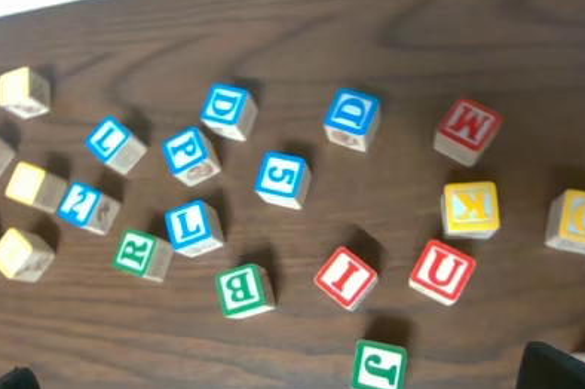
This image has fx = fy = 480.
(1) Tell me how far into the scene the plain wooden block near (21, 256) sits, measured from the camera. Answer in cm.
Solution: 37.6 centimetres.
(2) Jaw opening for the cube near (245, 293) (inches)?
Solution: 1.4 inches.
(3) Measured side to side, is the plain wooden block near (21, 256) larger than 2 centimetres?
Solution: Yep.
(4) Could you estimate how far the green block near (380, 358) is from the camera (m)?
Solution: 0.292 metres.
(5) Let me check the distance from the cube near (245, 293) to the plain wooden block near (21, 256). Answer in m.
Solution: 0.187 metres.
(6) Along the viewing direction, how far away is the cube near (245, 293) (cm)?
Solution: 32.3 centimetres.
